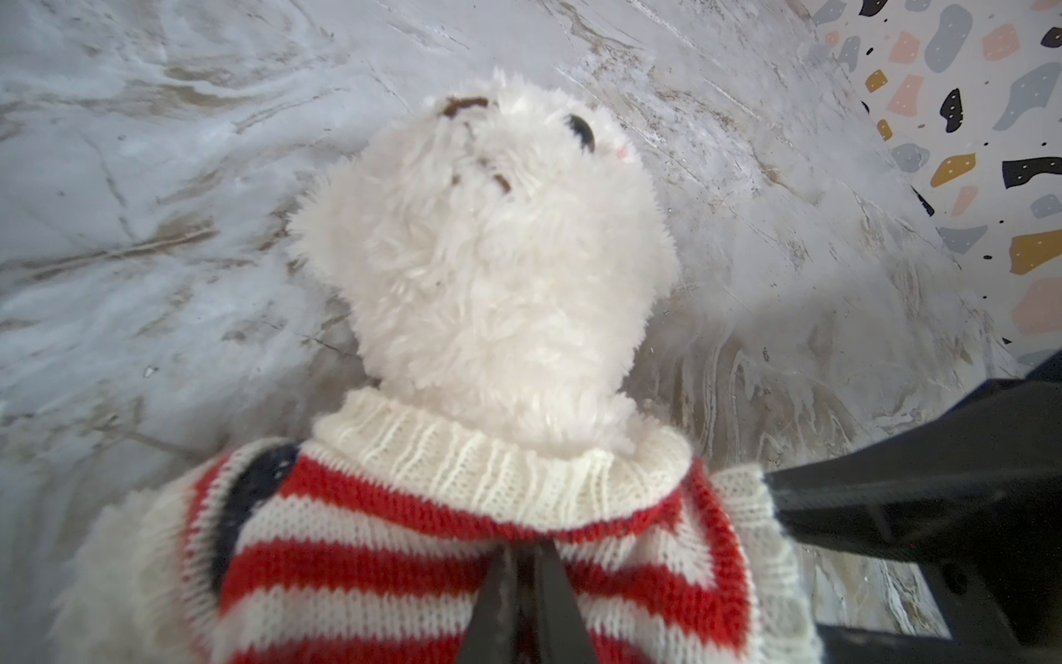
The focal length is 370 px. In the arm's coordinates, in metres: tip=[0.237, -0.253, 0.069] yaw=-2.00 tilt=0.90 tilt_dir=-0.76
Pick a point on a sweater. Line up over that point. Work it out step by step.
Sweater: at (315, 549)
Where the gripper would land: (461, 543)
Offset right in the picture ≈ -0.047 m
Offset up in the picture ≈ 0.005 m
Picture right, in the arm's axes = (cos(yaw), sin(yaw)) = (cos(-2.00), sin(-2.00)) = (-0.416, -0.909)
Picture up, in the arm's axes = (-sin(yaw), cos(yaw)) = (0.909, -0.416)
Move = offset right · picture right + offset up · picture up = -0.047 · (-0.416, -0.909) + 0.005 · (0.909, -0.416) = (0.024, 0.041) m
New position = tip + move = (0.237, -0.253) + (0.024, 0.041) = (0.261, -0.212) m
Distance to move = √(0.024² + 0.041²) = 0.048 m
Already lined up (within 0.02 m)? 0.048 ≥ 0.02, so no
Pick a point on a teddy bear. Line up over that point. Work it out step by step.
Teddy bear: at (488, 238)
Where the gripper would land: (461, 543)
Offset right in the picture ≈ -0.019 m (as if seen from straight overhead; perspective puts the point's pixel right of the landing spot)
Offset up in the picture ≈ 0.072 m
Picture right, in the arm's axes = (cos(yaw), sin(yaw)) = (cos(-2.00), sin(-2.00)) = (-0.416, -0.909)
Picture up, in the arm's axes = (-sin(yaw), cos(yaw)) = (0.909, -0.416)
Move = offset right · picture right + offset up · picture up = -0.019 · (-0.416, -0.909) + 0.072 · (0.909, -0.416) = (0.073, -0.013) m
New position = tip + move = (0.237, -0.253) + (0.073, -0.013) = (0.310, -0.266) m
Distance to move = √(0.073² + (-0.013)²) = 0.074 m
Already lined up (within 0.02 m)? 0.074 ≥ 0.02, so no
